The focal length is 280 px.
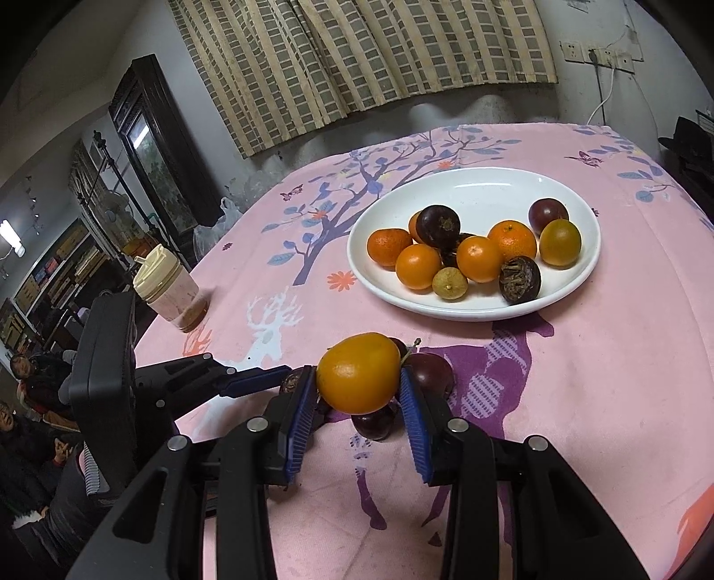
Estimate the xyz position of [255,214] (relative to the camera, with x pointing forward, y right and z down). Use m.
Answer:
(0.581, -0.238, -0.206)

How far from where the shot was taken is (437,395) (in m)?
0.093

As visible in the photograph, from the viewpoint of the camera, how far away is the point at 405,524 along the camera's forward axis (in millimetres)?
118

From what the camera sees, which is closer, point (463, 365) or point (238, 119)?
point (463, 365)

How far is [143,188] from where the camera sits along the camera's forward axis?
132.0 cm

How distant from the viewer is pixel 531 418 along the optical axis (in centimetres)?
13.1

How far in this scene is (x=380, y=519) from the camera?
0.408ft

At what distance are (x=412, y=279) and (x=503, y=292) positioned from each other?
73 mm

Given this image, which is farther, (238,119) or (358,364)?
(238,119)

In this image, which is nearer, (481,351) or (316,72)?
(481,351)

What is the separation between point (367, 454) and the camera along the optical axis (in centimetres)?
16.0

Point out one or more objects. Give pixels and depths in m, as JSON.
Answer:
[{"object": "yellow-orange fruit", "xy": [359, 373], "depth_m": 0.113}, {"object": "cream lid", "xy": [158, 271], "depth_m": 0.300}]

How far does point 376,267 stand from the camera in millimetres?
263

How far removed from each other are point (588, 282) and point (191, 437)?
0.393 meters

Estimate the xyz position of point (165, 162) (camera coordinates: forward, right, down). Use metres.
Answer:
(1.137, -1.119, -0.820)

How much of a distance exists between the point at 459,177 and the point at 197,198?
5.095ft

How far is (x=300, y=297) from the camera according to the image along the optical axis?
300 millimetres

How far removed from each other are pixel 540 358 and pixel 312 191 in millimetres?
520
